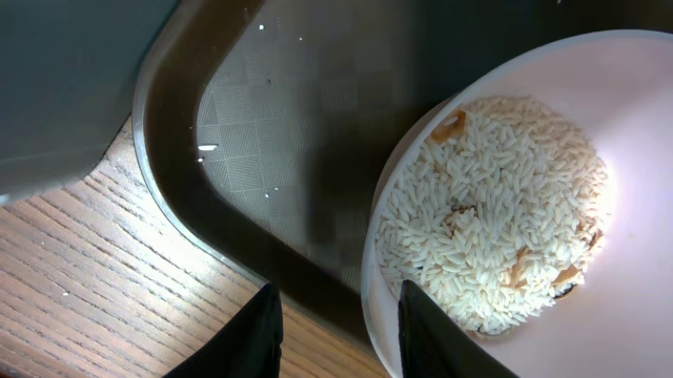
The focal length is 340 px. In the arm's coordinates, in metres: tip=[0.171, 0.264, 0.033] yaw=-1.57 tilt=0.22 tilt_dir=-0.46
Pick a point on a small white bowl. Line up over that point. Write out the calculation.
Small white bowl: at (589, 314)
Going straight down, the gripper lands at: (323, 250)
Error right in the picture ≈ 0.097 m
Error up in the picture ≈ -0.018 m
Picture right, in the arm's axes = (cos(yaw), sin(yaw)) = (cos(-1.57), sin(-1.57)) = (0.001, -1.000)
Picture up, in the arm's axes = (-sin(yaw), cos(yaw)) = (1.000, 0.001)
Move = error right × picture right + error up × picture up = 0.097 × (0.001, -1.000) + (-0.018) × (1.000, 0.001) = (-0.018, -0.097) m
New position = tip + move = (0.171, 0.264) + (-0.018, -0.097) = (0.153, 0.167) m
Length of the move = √((-0.018)² + (-0.097)²) = 0.099 m
Lined up already (within 0.02 m)? 0.099 ≥ 0.02, so no
